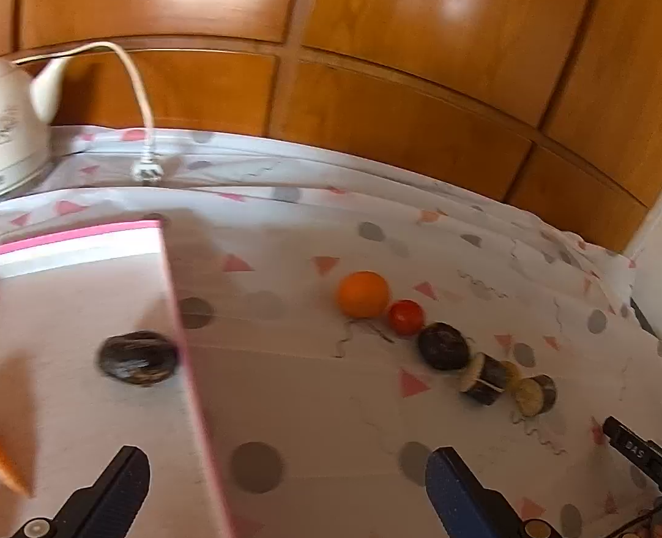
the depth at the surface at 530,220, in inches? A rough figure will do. It's 23 inches away.
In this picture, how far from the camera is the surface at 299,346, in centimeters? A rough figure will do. Looks like 26 centimeters.
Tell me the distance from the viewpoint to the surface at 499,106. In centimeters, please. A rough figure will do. I'd say 47 centimeters.
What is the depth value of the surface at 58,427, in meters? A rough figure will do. I'd say 0.15 meters.
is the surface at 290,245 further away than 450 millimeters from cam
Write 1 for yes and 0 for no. 0
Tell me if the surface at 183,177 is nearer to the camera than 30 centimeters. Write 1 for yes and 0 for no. 0
